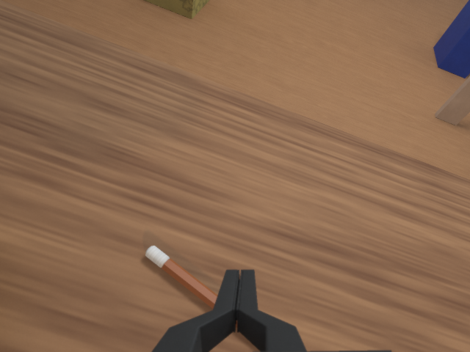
How far off are the gripper fingertips from point [468, 255], in centimeters? Leave out the unit. 22.0
What's nearer the fingertips, the pencil or point [138, 78]? pencil
